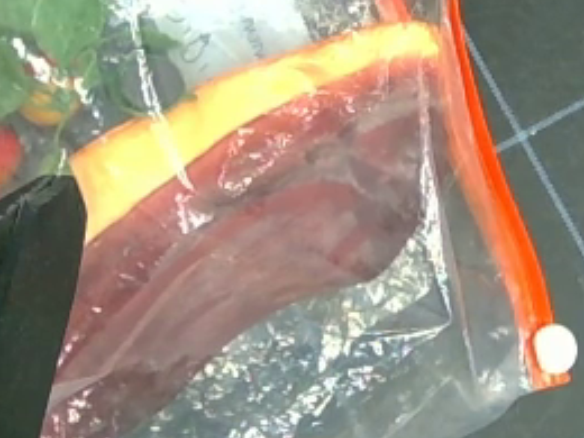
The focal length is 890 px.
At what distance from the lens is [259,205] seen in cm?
26.2

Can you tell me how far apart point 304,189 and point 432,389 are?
0.076 m

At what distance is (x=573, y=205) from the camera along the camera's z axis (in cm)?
33.7

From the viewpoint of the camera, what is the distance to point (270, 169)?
260mm

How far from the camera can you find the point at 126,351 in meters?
0.252

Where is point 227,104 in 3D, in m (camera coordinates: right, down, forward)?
(-0.018, -0.033, 0.257)

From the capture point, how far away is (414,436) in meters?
0.286

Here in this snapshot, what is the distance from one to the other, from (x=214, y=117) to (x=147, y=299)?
0.054m

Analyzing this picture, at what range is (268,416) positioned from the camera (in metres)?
0.269

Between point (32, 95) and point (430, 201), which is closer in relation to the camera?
point (32, 95)

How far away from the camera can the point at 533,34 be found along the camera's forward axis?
344 millimetres

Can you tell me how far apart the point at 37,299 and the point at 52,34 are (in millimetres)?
138

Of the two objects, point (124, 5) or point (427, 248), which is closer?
point (124, 5)

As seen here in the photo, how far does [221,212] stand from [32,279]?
12.8 cm

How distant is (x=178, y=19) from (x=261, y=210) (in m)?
0.062

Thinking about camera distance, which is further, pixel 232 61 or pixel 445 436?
pixel 445 436

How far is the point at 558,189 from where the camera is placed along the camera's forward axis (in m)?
0.336

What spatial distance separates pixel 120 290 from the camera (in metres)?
0.251

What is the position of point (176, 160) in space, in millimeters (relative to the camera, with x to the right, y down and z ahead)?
(-33, -17, 254)

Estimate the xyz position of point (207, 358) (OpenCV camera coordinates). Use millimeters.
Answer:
(-24, 39, 265)

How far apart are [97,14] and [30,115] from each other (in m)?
0.035
